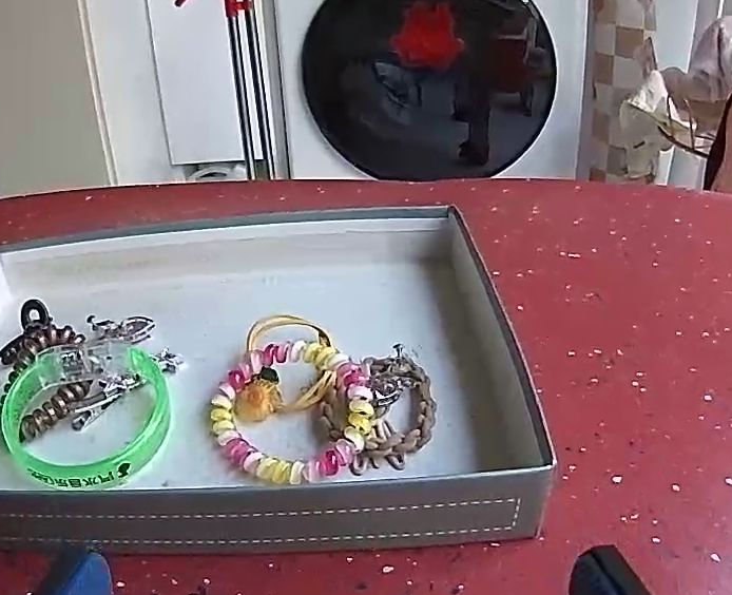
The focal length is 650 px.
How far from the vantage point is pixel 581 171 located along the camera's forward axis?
133.5cm

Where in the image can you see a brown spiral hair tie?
(44, 414)

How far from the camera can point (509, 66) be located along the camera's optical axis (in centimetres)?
118.7

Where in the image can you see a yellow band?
(287,329)

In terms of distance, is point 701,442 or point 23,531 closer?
point 23,531

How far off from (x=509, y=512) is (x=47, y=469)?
0.17 metres

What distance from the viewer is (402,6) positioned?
3.745ft

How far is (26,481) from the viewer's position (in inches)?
9.35

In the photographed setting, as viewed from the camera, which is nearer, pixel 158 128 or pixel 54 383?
pixel 54 383

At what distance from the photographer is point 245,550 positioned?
0.683 ft

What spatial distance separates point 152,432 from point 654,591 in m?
0.20

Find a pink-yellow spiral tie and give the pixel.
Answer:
(271, 466)

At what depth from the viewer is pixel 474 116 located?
124.3 centimetres

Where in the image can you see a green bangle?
(91, 475)

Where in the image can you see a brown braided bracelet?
(408,417)

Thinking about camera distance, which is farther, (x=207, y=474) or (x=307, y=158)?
(x=307, y=158)

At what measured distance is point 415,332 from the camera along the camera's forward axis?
1.049 ft

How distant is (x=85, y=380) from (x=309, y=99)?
3.508ft

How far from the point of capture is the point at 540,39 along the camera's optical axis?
115.5 cm

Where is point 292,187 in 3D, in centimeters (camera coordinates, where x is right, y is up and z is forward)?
(-5.7, 8.8, 50.7)

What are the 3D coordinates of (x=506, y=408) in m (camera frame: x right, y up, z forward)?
(0.057, -0.044, 0.255)

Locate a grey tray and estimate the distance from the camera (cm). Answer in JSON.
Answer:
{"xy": [187, 519], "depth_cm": 19.8}

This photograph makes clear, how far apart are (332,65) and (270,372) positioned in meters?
1.06
